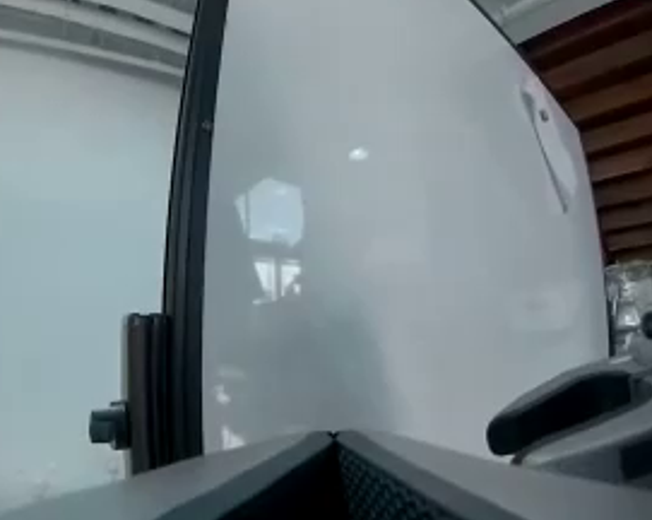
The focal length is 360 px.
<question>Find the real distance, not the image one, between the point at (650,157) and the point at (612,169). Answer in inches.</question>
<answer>12.4in or so.</answer>
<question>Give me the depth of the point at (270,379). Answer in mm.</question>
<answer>Close to 227mm.</answer>
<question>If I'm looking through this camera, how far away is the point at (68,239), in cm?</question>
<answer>It's about 165.4cm away.</answer>
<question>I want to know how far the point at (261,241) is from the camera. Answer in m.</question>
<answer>The camera is 0.235m from the point at (261,241).</answer>
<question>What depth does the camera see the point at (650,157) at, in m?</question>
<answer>It's roughly 2.161m from the lens.</answer>
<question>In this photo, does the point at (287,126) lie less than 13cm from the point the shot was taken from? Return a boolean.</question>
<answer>false</answer>
